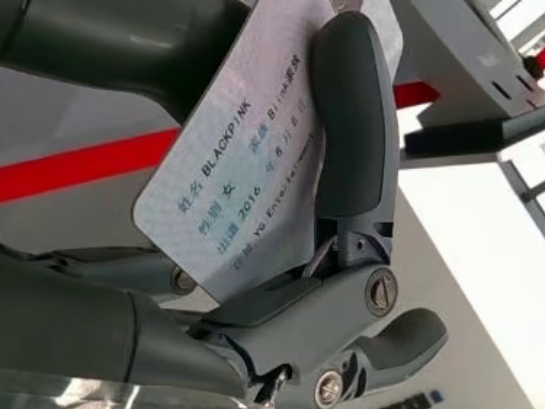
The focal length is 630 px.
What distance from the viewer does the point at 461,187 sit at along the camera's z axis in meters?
3.529

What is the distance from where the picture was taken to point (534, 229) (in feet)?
12.284

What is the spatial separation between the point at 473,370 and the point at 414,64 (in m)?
2.326

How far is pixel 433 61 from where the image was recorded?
1198 mm

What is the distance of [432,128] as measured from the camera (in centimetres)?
123.4

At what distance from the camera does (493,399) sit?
308.6 cm

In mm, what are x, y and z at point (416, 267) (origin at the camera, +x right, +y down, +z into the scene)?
(761, 326, 3255)

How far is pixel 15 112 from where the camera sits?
2225mm

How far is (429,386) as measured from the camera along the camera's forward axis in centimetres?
334.4

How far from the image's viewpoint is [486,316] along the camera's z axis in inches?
121.04

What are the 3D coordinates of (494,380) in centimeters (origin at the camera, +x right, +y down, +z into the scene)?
(110.6, 87.1, 305.7)

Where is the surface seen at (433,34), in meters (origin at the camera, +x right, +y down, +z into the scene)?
(0.315, -0.331, 1.179)

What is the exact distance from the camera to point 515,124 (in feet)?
3.588
